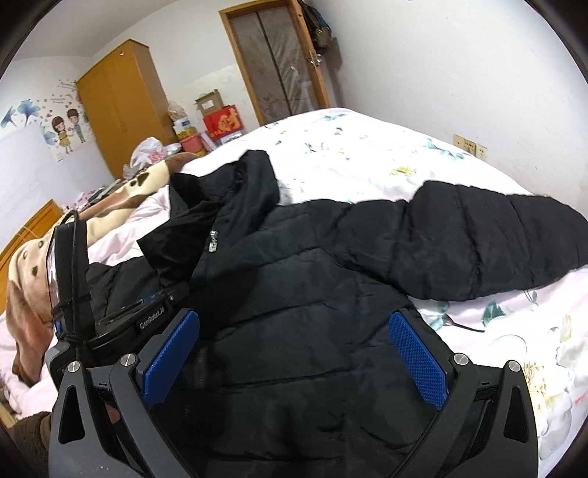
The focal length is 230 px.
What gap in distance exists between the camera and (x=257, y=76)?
2.257 metres

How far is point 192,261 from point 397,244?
228 mm

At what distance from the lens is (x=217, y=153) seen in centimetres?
100.9

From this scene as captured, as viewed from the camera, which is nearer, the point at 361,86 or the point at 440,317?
the point at 440,317

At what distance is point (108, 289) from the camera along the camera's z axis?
218 mm

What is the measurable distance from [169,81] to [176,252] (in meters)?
2.900

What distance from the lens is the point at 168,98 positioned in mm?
1985

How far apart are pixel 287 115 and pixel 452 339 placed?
316.1 centimetres

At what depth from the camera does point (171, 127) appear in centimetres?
201.9

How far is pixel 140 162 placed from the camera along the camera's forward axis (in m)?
1.595

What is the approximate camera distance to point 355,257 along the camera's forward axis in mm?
252

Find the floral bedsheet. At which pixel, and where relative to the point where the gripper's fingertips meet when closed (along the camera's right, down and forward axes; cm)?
(368, 147), offset (18.2, -27.2, 35.0)

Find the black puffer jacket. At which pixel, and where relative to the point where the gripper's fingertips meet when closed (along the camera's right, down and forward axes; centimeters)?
(312, 294), offset (2.3, 1.6, 11.5)

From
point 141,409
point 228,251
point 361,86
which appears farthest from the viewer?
point 361,86

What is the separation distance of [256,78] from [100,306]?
3.036 metres

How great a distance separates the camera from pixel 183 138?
7.030ft

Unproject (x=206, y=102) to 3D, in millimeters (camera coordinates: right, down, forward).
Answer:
(-964, -1654, 2070)

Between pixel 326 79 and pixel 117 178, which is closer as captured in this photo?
pixel 117 178

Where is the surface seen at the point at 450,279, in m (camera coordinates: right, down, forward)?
(0.160, 0.033, 0.186)
